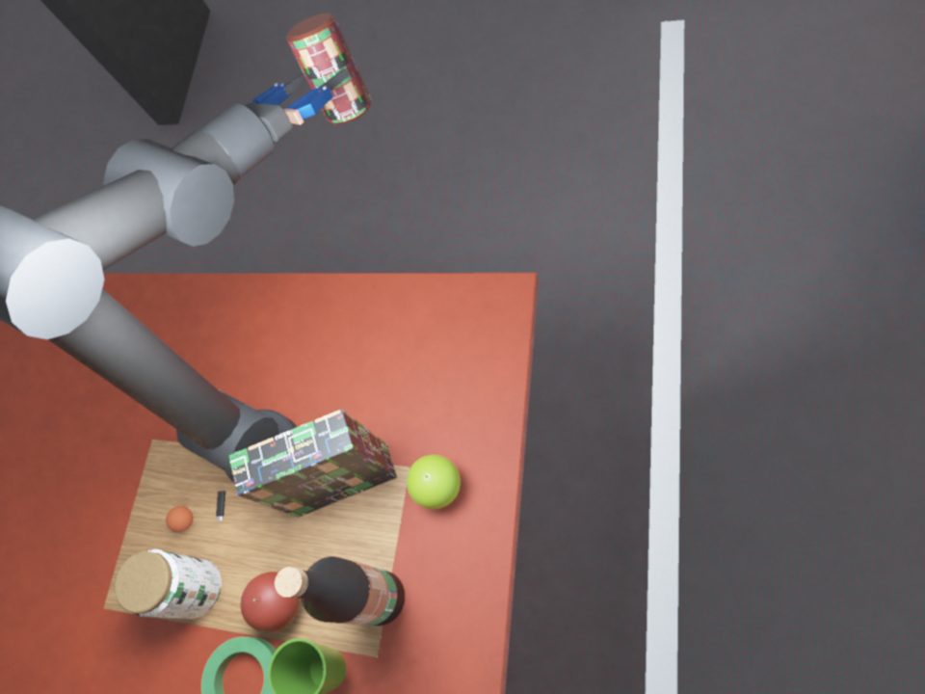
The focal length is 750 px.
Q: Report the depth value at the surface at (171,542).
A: 1174 mm
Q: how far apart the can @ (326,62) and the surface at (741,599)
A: 1496 mm
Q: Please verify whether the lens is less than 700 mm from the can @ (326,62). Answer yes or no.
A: No
